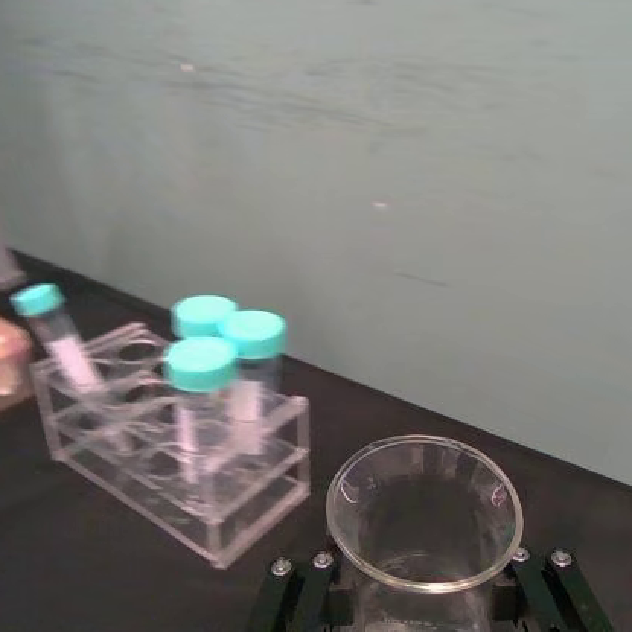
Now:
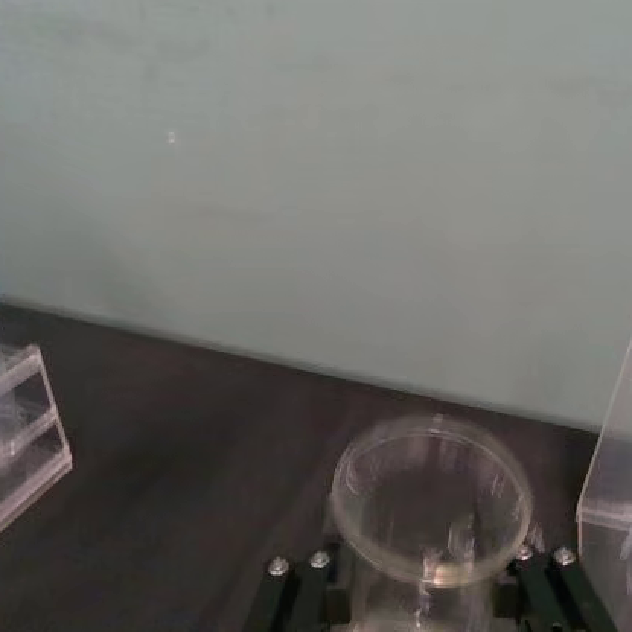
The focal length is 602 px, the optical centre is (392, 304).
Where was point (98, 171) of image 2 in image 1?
[314, 227]
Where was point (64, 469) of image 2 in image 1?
[301, 497]
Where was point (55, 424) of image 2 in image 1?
[303, 459]
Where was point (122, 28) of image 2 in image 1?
[357, 110]
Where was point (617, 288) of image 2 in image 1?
out of view
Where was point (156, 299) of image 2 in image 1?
[344, 344]
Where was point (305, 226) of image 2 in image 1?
[494, 295]
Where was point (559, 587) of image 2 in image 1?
on the gripper
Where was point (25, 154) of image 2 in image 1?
[256, 208]
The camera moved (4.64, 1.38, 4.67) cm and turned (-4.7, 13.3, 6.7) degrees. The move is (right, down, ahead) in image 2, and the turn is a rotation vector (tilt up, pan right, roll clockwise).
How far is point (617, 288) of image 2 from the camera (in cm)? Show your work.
Same point in image 1: out of view, so can't triangulate
Depth by eye: about 59.4 cm
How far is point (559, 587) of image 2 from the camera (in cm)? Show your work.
Same point in image 1: it moves with the camera, so can't triangulate
Depth by eye: about 13.0 cm
